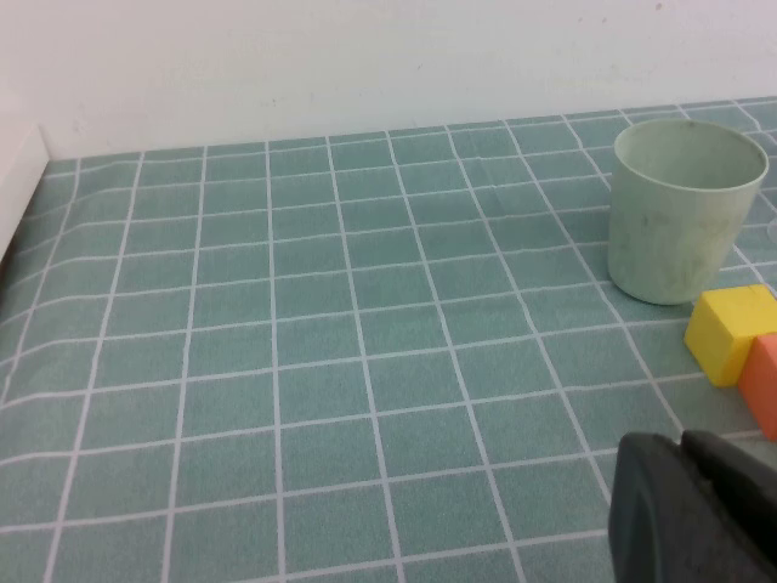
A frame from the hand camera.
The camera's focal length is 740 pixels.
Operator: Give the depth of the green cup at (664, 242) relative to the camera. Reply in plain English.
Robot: In camera coordinates, the green cup at (664, 242) has a depth of 40.4 centimeters.
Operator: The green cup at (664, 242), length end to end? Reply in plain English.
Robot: At full length, the green cup at (664, 242) measures close to 10.4 centimeters.
